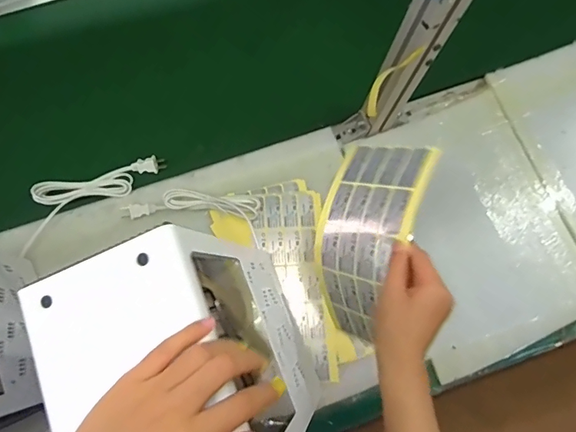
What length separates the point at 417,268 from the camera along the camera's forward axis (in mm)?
476

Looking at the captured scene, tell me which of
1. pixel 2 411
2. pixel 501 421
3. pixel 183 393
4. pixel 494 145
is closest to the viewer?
pixel 183 393

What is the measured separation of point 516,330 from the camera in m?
0.70

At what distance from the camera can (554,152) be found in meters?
0.79

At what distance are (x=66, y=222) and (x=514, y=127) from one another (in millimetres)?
740

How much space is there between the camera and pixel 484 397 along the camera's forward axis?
4.655ft

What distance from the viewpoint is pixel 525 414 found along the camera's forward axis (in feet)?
4.48

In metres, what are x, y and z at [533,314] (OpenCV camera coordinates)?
(0.355, 0.143, 0.700)

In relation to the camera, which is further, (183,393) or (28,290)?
(28,290)

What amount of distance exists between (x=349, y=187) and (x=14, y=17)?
68.1 centimetres

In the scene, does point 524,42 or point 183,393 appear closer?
point 183,393

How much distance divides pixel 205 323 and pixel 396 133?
0.55m

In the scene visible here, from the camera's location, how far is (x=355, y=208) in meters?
0.55

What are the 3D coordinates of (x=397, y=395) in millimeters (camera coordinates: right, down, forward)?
(101, 168, 444)

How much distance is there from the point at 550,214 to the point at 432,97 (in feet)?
0.86

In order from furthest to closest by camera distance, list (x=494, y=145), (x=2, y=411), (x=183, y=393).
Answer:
1. (x=494, y=145)
2. (x=2, y=411)
3. (x=183, y=393)

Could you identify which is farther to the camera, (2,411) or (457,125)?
(457,125)

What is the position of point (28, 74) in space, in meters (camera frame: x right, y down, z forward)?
(-0.442, -0.239, 0.739)

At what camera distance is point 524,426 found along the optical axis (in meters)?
1.36

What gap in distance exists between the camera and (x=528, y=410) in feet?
4.50

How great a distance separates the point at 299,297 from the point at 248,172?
0.689 ft

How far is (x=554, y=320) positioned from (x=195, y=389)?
2.017ft

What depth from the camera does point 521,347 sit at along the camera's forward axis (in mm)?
697
